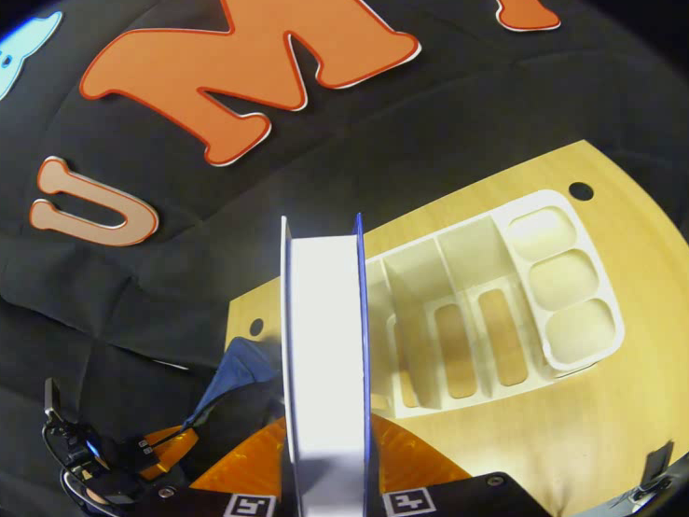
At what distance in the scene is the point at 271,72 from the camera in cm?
29.2

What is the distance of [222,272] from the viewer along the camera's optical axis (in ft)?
2.42

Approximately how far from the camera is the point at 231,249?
2.140ft

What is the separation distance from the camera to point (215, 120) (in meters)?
0.34

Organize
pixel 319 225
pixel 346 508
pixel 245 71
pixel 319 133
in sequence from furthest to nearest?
pixel 319 225
pixel 319 133
pixel 245 71
pixel 346 508

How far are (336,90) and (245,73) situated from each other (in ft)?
0.39

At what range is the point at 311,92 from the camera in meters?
0.34

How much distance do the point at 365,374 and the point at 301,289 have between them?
4.9 cm

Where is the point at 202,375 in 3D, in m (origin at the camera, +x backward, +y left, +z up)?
(-0.998, 0.554, -0.515)

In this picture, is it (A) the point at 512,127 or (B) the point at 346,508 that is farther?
(A) the point at 512,127

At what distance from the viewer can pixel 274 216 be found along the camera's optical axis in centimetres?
57.4

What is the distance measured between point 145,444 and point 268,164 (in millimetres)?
512

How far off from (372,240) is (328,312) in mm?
577

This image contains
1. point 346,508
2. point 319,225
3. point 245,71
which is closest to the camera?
point 346,508

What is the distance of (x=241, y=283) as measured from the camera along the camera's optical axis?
2.644ft

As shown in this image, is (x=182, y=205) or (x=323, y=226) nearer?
(x=182, y=205)

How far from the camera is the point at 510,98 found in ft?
1.19

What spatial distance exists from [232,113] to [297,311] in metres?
0.35

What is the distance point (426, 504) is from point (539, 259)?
0.33 m

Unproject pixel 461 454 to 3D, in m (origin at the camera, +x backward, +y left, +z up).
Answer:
(-0.348, -0.196, -0.336)

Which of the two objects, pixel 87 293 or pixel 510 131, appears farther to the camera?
pixel 87 293

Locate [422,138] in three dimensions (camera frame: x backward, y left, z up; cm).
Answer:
(-44.1, -12.9, 22.2)

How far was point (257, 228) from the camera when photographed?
0.60 meters
